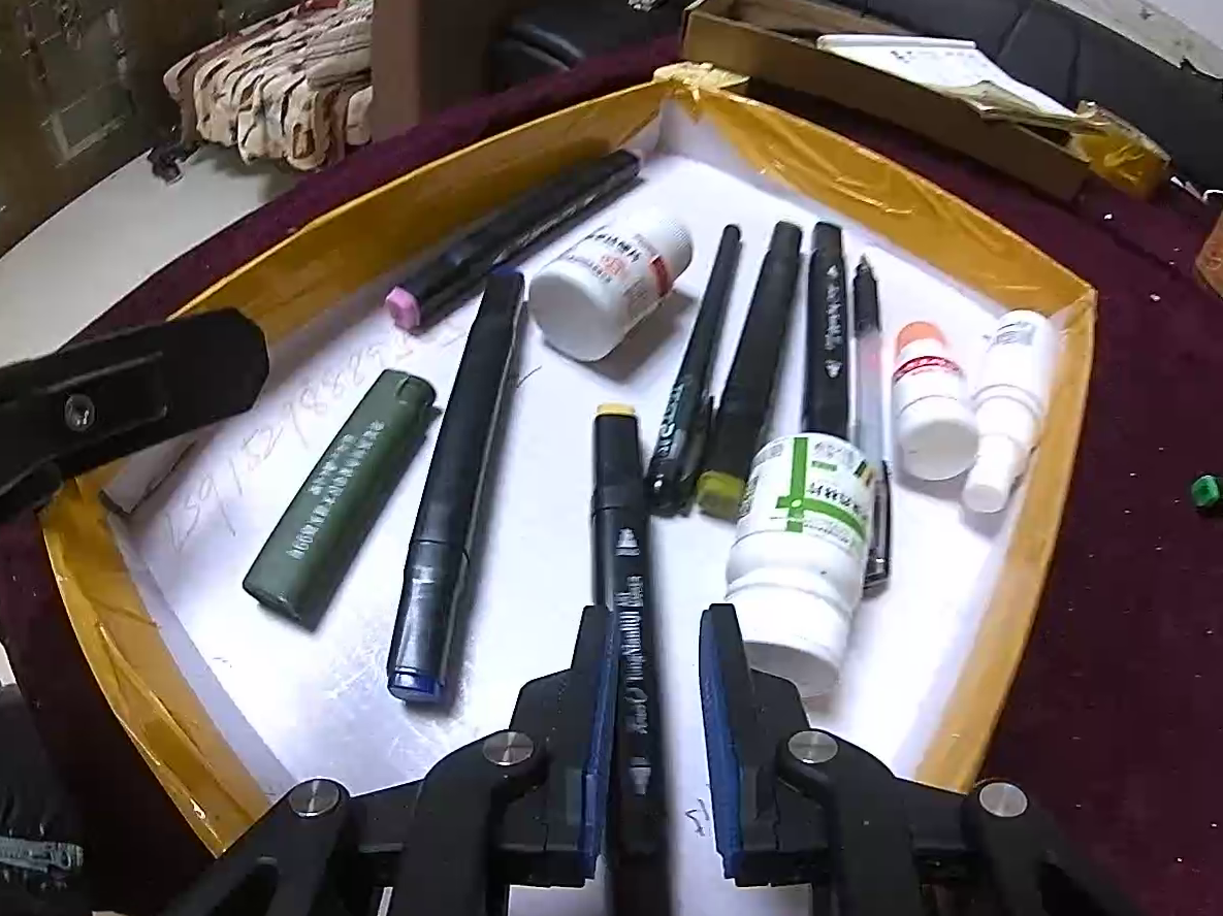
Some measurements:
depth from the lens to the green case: 13.5 centimeters
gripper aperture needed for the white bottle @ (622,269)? 3.1 centimeters
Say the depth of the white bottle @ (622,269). 18.2 centimeters
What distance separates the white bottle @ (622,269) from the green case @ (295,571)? 12.3 centimeters
